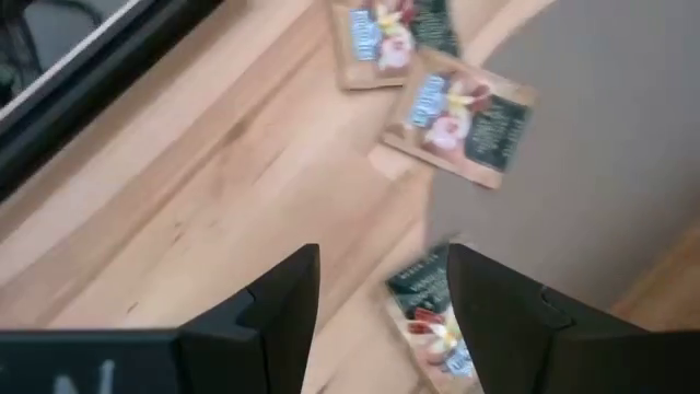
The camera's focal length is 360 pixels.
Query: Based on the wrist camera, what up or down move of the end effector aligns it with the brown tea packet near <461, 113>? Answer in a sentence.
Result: I'd say 3 cm up.
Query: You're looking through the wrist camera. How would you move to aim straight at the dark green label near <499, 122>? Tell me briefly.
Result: 8 cm right and 3 cm up in the gripper's frame.
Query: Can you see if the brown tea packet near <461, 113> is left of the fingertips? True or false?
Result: false
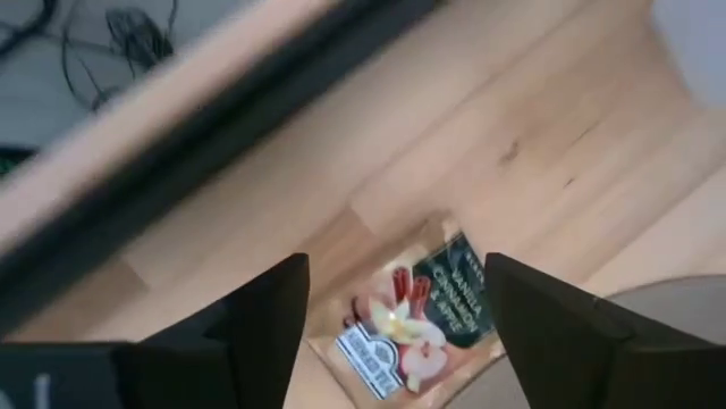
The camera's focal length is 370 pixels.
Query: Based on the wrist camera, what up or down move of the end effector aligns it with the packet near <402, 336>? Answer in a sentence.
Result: I'd say 5 cm down.
